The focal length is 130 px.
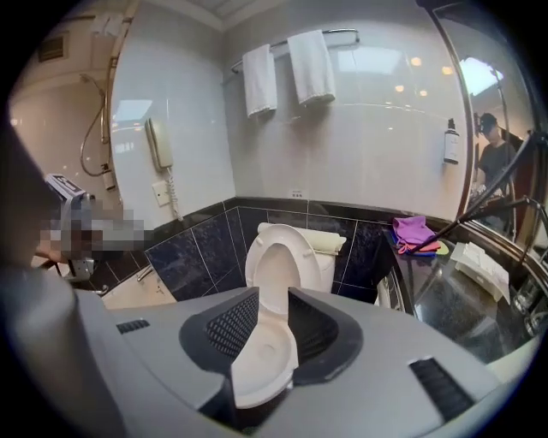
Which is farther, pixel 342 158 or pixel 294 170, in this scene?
pixel 294 170

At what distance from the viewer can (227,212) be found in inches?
29.94

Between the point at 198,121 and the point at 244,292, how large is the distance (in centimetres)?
75.8

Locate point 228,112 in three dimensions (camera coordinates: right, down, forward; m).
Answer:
(-0.263, -0.632, 0.582)

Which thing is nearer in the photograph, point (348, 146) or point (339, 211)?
point (348, 146)

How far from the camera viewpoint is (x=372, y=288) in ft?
1.927

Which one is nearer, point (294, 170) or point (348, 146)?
point (348, 146)

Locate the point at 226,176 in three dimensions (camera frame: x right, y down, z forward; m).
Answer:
(-0.281, -0.274, 0.708)

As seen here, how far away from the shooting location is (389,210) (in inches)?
16.86

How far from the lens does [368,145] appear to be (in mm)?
380

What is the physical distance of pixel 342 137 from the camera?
41.4 cm

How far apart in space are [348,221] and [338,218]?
0.044 meters

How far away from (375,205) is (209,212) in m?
0.789

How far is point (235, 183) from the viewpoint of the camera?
763 millimetres

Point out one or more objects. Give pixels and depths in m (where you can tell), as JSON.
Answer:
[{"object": "purple cloth", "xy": [413, 230]}, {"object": "bowl", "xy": [262, 360]}, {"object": "bottle", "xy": [449, 141]}, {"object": "seat", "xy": [291, 233], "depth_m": 0.483}]

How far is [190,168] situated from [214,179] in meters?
0.146

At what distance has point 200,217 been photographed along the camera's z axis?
0.605 m

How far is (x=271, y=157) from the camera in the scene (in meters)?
0.586
